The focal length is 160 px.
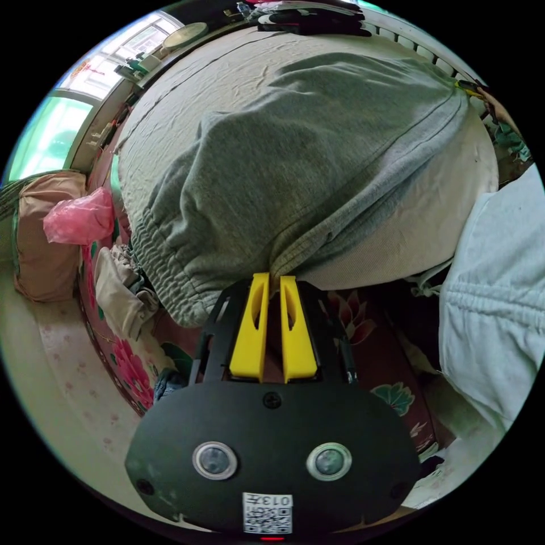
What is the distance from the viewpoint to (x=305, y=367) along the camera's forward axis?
64 millimetres

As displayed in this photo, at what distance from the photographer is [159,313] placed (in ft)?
1.257

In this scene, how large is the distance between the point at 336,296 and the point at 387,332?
12.5cm

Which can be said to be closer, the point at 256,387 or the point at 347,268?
the point at 256,387

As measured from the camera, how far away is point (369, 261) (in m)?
0.171

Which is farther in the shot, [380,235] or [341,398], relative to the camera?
[380,235]

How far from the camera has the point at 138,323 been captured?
314 millimetres

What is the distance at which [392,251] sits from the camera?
162 millimetres

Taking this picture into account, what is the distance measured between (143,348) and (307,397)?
72.5 centimetres

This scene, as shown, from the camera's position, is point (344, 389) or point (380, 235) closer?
point (344, 389)

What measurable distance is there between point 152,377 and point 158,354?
230 mm

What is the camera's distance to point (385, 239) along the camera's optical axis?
0.161 metres

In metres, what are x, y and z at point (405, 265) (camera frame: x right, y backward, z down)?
(0.161, -0.160, -0.015)

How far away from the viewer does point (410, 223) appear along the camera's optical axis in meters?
0.149

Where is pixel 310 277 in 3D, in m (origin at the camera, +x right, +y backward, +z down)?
(0.041, -0.183, 0.001)

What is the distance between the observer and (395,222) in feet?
0.503

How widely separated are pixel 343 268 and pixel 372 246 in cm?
4.4

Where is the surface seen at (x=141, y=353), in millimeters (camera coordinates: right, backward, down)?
(-572, -485, 322)

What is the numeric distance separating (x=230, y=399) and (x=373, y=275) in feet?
0.629

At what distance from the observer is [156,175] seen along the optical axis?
23.0 centimetres

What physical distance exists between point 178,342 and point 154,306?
12.2cm
